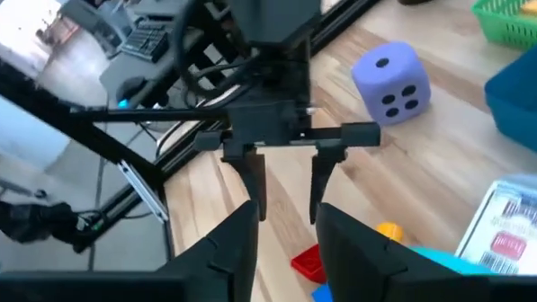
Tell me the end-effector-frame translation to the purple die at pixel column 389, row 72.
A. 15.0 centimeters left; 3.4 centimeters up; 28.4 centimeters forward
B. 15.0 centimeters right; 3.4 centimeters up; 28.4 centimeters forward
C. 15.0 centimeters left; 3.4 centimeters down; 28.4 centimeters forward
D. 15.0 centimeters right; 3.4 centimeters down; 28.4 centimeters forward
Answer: B. 15.0 centimeters right; 3.4 centimeters up; 28.4 centimeters forward
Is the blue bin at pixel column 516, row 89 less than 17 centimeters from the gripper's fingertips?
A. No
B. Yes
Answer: A. No
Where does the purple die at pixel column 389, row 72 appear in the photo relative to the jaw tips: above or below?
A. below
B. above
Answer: B. above
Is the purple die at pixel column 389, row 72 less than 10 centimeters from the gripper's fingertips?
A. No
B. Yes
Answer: A. No
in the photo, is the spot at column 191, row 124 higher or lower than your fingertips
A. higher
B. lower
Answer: A. higher
